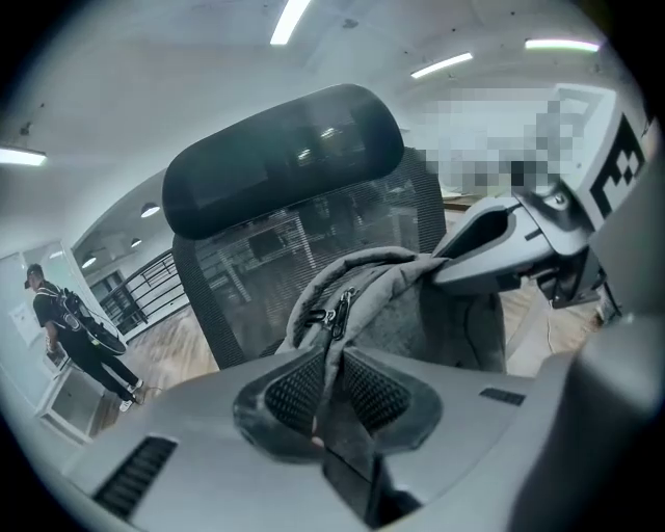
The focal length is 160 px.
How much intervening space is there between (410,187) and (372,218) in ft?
0.300

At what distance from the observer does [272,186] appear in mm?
207

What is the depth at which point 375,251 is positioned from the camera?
14.5 centimetres

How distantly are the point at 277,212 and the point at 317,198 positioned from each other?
0.069 meters

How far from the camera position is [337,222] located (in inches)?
10.20

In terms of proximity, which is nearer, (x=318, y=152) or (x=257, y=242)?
(x=318, y=152)

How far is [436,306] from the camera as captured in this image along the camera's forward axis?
0.130 meters

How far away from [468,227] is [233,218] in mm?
297

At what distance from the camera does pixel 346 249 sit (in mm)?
273

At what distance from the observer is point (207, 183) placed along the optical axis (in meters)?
0.174

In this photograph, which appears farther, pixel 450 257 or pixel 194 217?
pixel 194 217

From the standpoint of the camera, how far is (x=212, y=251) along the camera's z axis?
244mm

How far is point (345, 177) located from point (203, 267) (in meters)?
0.294

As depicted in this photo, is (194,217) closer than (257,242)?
Yes

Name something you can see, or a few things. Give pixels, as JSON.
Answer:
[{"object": "mesh backrest", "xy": [259, 281]}]

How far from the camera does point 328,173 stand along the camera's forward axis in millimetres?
206

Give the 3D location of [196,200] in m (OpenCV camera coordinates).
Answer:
(-0.193, -0.098, 0.174)

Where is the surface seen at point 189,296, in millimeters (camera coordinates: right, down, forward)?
(-278, 57, 243)
